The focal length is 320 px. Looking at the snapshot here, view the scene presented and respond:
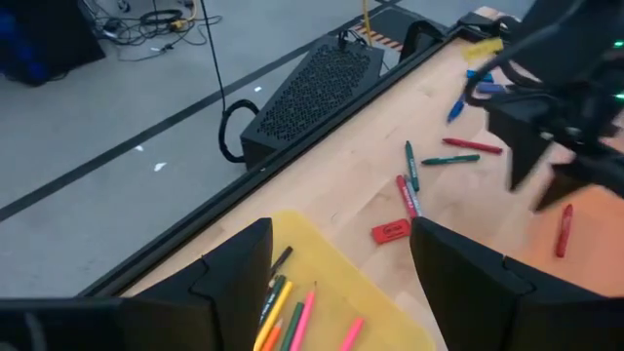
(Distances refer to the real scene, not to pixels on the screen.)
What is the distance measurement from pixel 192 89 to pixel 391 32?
4.848 ft

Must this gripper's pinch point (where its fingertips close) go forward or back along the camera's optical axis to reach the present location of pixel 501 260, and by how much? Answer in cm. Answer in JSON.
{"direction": "back", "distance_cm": 3.7}

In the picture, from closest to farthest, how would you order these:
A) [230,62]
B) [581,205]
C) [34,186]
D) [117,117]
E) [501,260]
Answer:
[501,260]
[581,205]
[34,186]
[117,117]
[230,62]

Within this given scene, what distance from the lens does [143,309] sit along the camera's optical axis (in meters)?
0.038

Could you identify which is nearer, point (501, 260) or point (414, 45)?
point (501, 260)

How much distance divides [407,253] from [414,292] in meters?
0.043

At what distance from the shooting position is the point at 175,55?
2.059 m

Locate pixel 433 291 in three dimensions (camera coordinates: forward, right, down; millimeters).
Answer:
(90, 34, 32)

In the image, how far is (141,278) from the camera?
0.332 m

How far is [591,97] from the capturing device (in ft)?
0.860

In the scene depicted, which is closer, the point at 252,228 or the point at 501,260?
the point at 501,260

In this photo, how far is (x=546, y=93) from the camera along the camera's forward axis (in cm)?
26.9

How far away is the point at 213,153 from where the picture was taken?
5.114ft

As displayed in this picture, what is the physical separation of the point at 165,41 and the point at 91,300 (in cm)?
253.2

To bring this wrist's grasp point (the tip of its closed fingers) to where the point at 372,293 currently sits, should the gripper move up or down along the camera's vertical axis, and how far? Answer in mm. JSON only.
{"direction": "down", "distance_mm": 103}

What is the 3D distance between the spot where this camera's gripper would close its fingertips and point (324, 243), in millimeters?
261

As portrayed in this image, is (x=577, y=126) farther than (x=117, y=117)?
No

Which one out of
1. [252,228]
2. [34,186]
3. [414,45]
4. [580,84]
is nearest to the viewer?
[252,228]

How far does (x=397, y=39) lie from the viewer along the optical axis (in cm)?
226.6

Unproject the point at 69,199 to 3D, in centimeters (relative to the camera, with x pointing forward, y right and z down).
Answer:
(137.9, -108.1, 9.2)

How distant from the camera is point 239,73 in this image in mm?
1964

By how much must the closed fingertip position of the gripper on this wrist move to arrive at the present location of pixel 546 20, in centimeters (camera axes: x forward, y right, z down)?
(11.0, 15.3, -13.0)

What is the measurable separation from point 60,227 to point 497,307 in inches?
65.13

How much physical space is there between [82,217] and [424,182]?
1.453 meters

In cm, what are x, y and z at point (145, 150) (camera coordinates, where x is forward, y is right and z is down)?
(155.9, -83.8, -13.8)

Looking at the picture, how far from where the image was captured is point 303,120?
0.893 m

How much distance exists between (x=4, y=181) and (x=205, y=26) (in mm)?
1539
